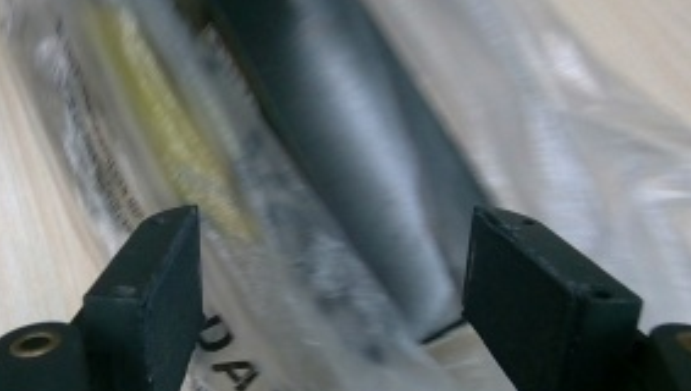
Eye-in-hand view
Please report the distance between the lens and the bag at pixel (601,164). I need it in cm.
24.3 cm
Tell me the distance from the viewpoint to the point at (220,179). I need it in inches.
7.1 in
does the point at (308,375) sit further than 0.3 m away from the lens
no
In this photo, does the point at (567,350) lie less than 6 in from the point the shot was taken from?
yes
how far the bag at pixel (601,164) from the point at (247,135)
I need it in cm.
15.8 cm
